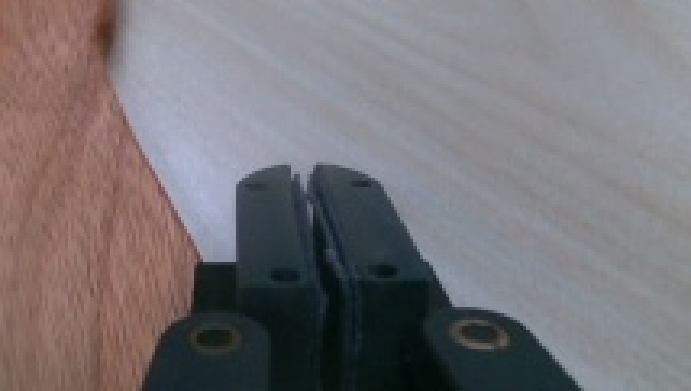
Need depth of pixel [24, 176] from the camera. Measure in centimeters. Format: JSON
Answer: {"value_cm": 11.1}
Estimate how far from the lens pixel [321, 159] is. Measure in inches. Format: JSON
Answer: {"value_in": 4.8}
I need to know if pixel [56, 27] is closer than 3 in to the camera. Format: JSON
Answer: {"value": false}
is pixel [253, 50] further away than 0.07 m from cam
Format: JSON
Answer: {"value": true}
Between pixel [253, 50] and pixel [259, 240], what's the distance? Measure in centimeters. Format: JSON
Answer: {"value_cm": 5.9}
